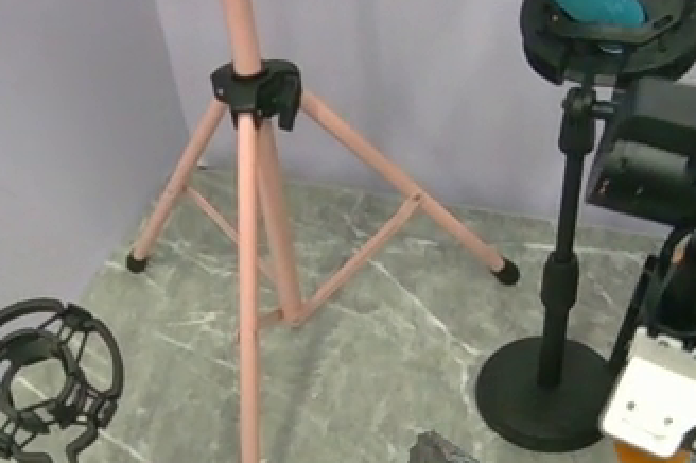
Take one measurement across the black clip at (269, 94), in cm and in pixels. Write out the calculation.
Real span ≈ 5.9 cm
Edge pixels: (215, 94), (302, 94)
Apparent span = 302 - 215 = 87 px
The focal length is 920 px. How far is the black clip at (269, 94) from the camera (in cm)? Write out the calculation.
Distance = focal length × real span / apparent span = 920 × 5.9 / 87 = 62.4 cm
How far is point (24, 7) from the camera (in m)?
0.775
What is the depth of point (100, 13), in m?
0.870
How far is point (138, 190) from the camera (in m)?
0.983
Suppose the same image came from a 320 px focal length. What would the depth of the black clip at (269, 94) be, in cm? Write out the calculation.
Distance = focal length × real span / apparent span = 320 × 5.9 / 87 = 21.7 cm
